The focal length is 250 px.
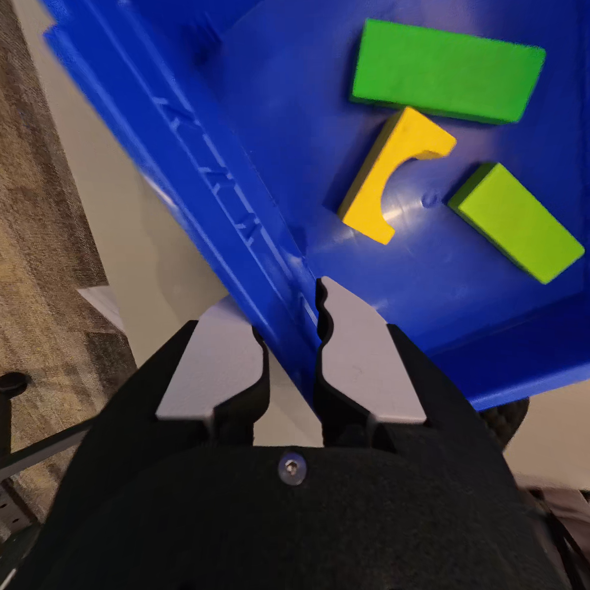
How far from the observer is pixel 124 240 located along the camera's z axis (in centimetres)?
18.1

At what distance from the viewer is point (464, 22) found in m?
0.12

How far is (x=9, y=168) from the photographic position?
819 millimetres

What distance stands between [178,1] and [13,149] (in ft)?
3.80

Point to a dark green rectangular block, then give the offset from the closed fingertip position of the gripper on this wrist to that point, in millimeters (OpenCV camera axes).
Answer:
(443,68), offset (73, -102, -24)

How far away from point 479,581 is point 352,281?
6.36 inches

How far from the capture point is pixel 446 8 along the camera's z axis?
12.2 cm

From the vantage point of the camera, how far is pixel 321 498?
1.78 inches

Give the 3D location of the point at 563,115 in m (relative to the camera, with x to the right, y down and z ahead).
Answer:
(0.152, -0.102, 0.140)

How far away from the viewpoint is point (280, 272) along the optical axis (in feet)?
0.41

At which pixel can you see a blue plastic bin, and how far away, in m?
(198,153), 0.097 m

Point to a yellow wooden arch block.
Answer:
(376, 178)

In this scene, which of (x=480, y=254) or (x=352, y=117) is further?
(x=480, y=254)

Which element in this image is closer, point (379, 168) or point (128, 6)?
point (128, 6)

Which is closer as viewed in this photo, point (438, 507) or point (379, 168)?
point (438, 507)

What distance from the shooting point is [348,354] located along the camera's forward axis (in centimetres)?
8.1

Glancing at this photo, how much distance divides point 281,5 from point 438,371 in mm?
180

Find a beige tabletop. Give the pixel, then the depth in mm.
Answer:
[127, 223], 176 mm

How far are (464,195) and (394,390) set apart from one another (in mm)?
138

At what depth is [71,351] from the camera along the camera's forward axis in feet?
3.81

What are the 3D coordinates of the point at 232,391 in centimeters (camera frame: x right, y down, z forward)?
(-1.7, 2.7, 6.8)

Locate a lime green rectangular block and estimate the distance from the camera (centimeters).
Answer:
(517, 223), 15.1 centimeters
